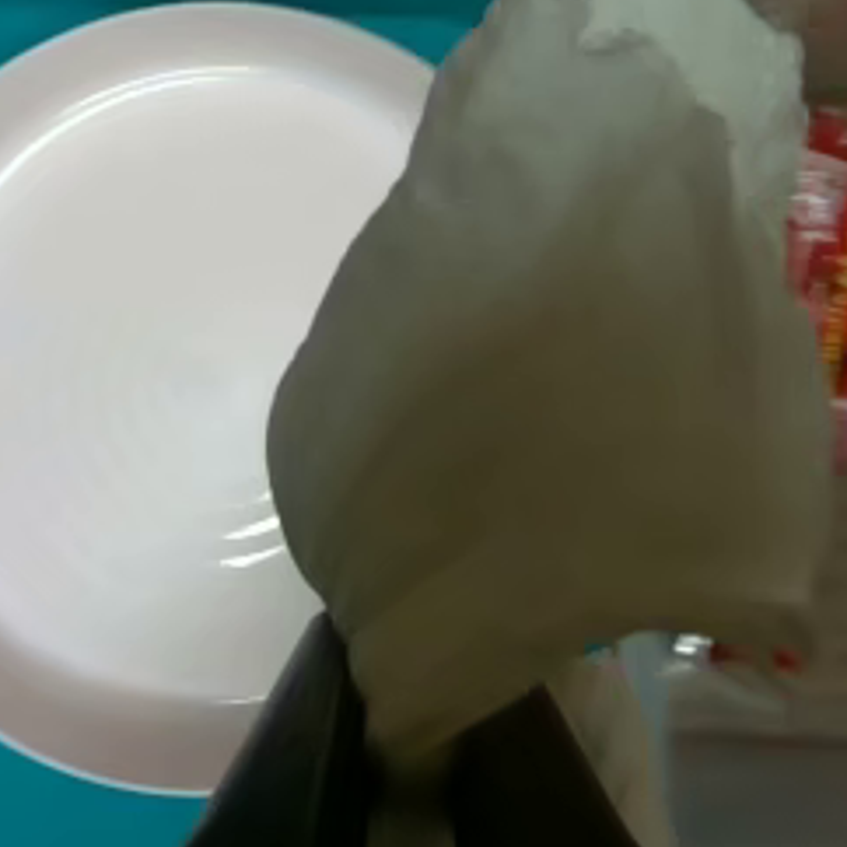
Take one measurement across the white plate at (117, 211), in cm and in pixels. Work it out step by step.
Physical size ≈ 17.7 cm
Opposite edges: (9, 744), (169, 9)
Size in the image = √((169 - 9)² + (744 - 9)²) = 752 px
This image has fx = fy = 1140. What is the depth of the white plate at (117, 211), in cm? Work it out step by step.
Depth = focal length × physical size / size in the image = 1140 × 17.7 / 752 = 26.8 cm
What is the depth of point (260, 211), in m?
0.29
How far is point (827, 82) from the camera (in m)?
0.27
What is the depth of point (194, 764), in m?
0.26
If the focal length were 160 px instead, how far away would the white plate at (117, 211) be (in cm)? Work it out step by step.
Depth = focal length × physical size / size in the image = 160 × 17.7 / 752 = 3.8 cm
